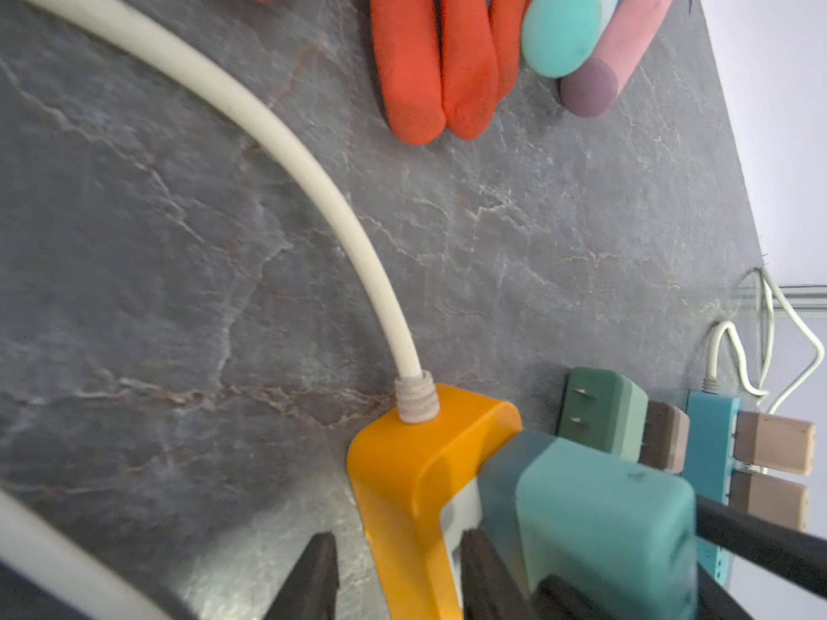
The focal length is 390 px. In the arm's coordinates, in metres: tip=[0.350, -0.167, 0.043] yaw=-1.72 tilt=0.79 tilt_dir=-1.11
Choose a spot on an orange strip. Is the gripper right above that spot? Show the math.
Orange strip: pixel (406, 463)
Where the gripper would land: (324, 511)
Gap right in the picture ≈ 0.011 m
Gap up in the picture ≈ 0.019 m
Picture right, in the arm's axes = (cos(yaw), sin(yaw)) = (cos(-1.72), sin(-1.72)) = (-0.149, -0.989)
Picture up, in the arm's axes = (-sin(yaw), cos(yaw)) = (0.989, -0.149)
Move = gap right · picture right + gap up · picture up = 0.011 · (-0.149, -0.989) + 0.019 · (0.989, -0.149) = (0.017, -0.014) m
Target = tip + move = (0.350, -0.167) + (0.017, -0.014) = (0.367, -0.181) m
Length of the move = √(0.017² + (-0.014)²) = 0.022 m
Lined up (within 0.02 m)? 0.022 ≥ 0.02, so no
